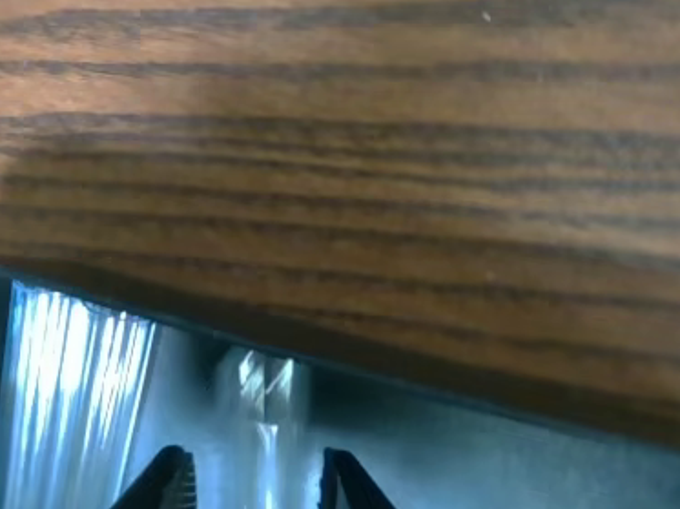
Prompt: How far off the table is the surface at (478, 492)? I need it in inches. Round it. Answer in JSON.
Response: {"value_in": 0}

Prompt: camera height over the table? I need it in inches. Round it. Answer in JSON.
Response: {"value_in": 5}

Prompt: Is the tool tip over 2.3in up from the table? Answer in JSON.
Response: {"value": false}

